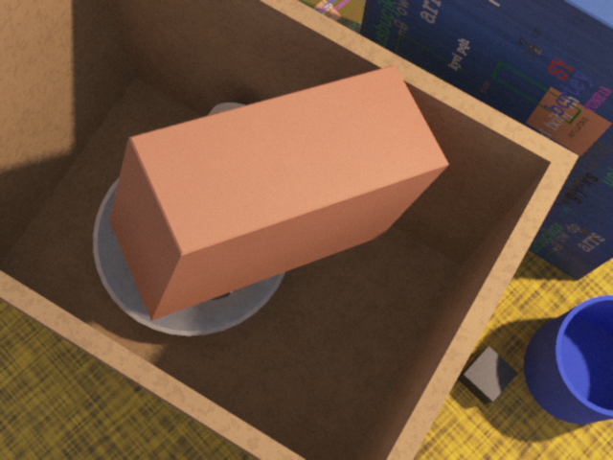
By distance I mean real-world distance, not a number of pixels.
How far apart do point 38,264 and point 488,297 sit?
350 mm

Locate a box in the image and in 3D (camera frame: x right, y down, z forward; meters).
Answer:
[269, 187], at (-0.016, -0.019, 0.390)

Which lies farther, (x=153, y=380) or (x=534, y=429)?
(x=534, y=429)

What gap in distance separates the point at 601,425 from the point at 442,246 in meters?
0.164

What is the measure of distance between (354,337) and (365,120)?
0.238 metres

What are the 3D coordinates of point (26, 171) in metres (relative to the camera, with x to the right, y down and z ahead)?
(-0.185, -0.039, 0.584)

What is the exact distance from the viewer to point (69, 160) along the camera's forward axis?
0.639 metres

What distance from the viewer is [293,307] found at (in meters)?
0.625

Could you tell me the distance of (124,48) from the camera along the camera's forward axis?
62.3cm

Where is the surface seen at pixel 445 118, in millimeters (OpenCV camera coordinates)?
(70, -56, 448)

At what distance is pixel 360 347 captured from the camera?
0.619 m

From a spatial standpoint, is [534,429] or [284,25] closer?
[284,25]

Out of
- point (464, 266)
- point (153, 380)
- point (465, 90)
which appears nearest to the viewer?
point (153, 380)

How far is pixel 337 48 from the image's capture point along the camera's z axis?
1.463ft

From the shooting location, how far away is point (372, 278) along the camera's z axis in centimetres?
63.2

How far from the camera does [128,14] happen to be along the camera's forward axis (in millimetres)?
563

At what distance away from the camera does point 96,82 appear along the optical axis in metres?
0.610

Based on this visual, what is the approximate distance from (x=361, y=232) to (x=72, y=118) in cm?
24.3
